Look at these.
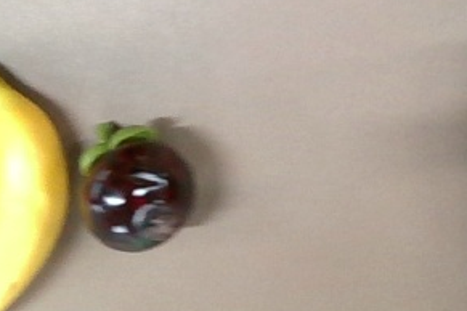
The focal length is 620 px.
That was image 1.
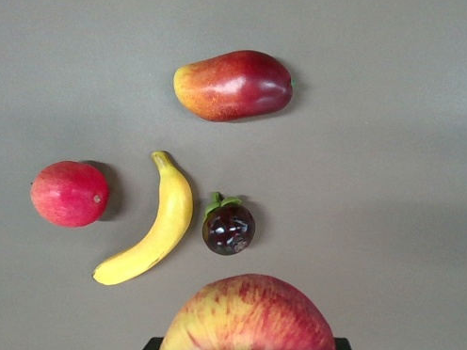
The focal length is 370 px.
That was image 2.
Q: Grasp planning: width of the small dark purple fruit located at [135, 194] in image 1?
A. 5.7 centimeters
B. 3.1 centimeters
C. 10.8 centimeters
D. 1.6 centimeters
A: A.
